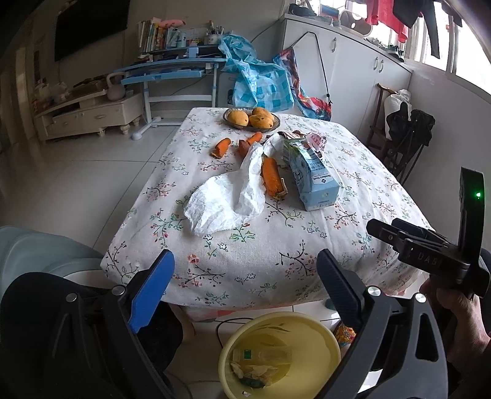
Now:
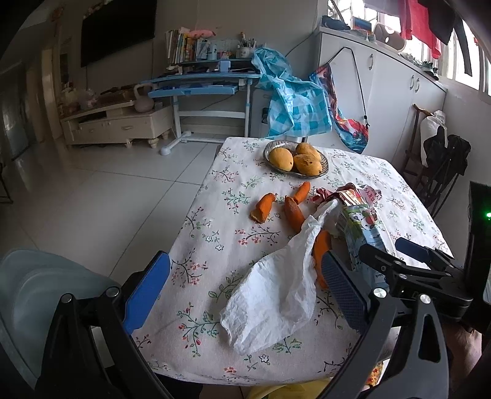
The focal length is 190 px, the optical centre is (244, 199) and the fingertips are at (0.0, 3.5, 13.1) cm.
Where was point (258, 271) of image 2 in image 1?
[214, 181]
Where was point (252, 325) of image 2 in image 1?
[209, 212]
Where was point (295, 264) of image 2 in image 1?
[244, 173]
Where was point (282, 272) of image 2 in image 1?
[234, 182]
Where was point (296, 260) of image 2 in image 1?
[244, 171]
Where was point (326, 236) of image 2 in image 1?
[272, 162]
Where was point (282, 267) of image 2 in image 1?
[234, 180]
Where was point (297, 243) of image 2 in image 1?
[245, 161]
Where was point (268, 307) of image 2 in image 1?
[223, 203]
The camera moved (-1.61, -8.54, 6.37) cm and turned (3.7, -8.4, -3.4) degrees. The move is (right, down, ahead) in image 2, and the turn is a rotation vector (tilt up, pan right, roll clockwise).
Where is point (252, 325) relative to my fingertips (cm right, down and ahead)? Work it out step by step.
In image 1: (209, 212)
Lens distortion: too large to triangulate
Depth by eye ≈ 14.2 cm
Right of the camera ≈ 0.7 cm
Down from the camera ≈ 11.2 cm
From the fingertips = (right, down, depth) − fingertips = (0.7, 11.2, 14.2) − (0.0, 3.5, 13.1) = (0.7, 7.7, 1.1) cm
Between the fingers? no
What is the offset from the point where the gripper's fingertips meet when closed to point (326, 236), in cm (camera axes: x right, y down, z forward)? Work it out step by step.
In image 1: (272, 162)
Lens distortion: too large to triangulate
Depth by eye ≈ 22.3 cm
Right of the camera ≈ 10.5 cm
Down from the camera ≈ 4.8 cm
From the fingertips = (right, down, depth) − fingertips = (10.5, 4.8, 22.3) − (0.0, 3.5, 13.1) = (10.5, 1.3, 9.2) cm
Between the fingers? no
